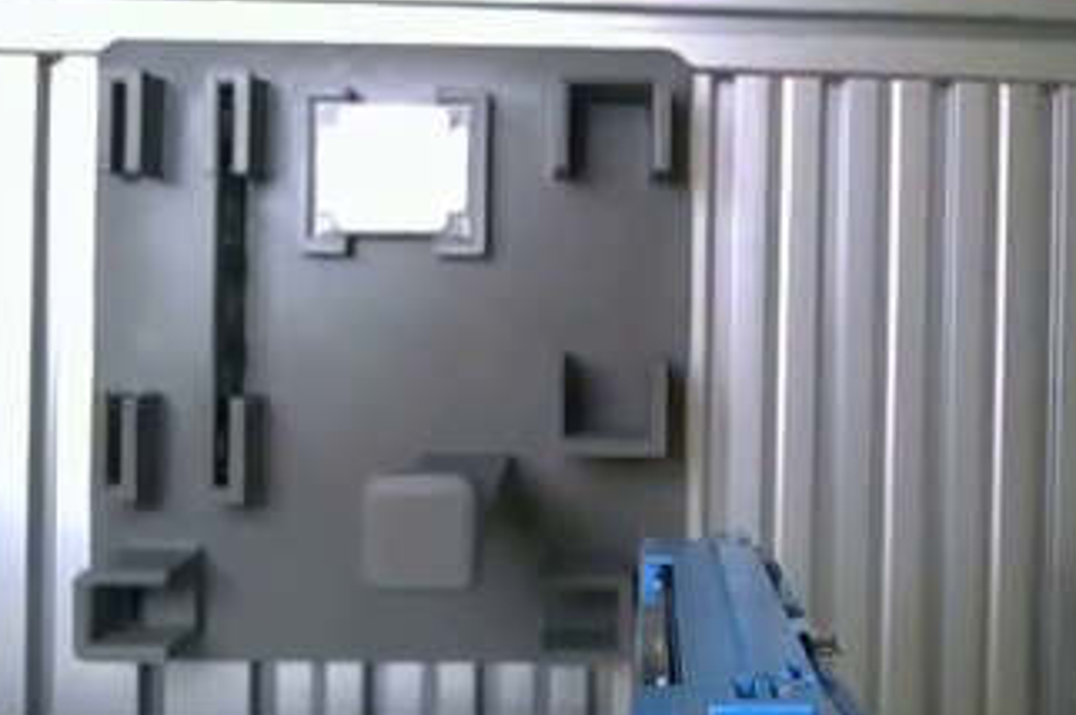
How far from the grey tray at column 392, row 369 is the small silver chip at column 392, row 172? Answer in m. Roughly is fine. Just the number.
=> 0.07
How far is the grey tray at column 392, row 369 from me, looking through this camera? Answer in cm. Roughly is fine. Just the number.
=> 46
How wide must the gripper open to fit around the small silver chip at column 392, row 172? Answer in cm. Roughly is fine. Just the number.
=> 6
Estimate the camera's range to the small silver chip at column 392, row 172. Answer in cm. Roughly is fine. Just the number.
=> 45
